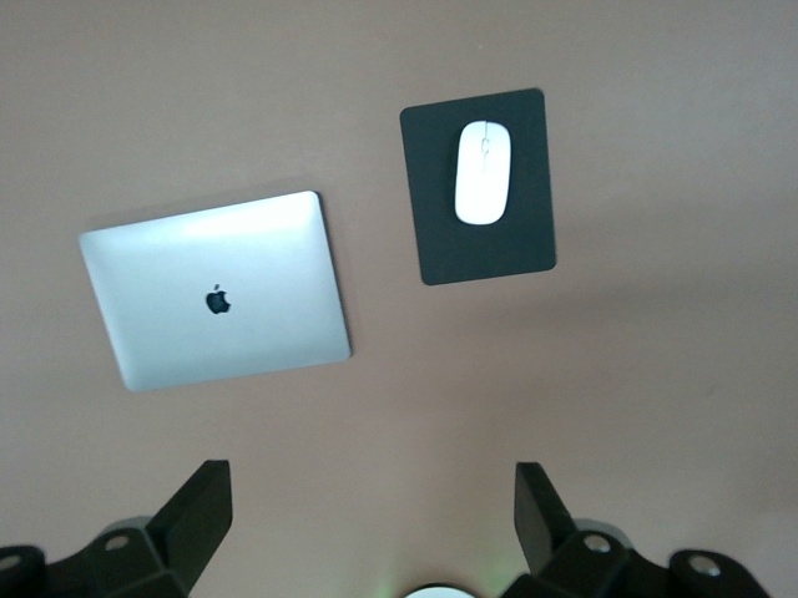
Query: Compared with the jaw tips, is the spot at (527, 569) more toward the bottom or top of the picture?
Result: bottom
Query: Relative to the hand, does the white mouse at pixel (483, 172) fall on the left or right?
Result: right
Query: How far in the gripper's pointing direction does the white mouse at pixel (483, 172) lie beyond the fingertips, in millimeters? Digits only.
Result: 392
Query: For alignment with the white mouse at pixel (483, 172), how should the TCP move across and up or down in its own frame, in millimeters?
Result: 99 to the right; 176 up
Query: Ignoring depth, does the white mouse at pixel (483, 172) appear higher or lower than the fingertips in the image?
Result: higher
